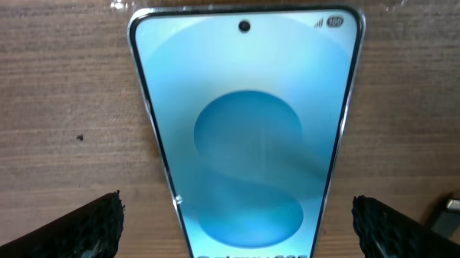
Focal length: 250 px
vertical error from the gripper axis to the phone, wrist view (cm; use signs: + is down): -5.1
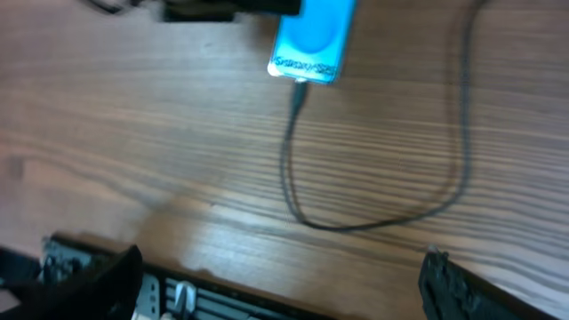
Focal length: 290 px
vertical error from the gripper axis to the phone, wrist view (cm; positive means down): -5.9
